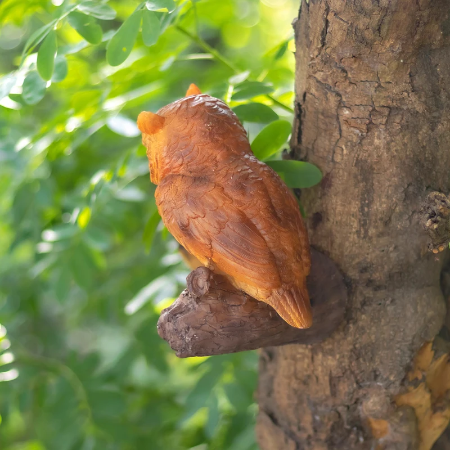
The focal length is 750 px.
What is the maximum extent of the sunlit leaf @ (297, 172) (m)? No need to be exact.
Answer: 0.03 m
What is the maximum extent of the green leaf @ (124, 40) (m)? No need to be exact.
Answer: 0.04 m
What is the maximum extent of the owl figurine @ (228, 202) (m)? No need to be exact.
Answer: 0.14 m
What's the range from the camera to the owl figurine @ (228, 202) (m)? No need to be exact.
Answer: 0.40 m
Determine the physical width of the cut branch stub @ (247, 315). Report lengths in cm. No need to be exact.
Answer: 4 cm
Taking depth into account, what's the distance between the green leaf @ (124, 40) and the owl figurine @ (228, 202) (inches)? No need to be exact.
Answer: 5 in
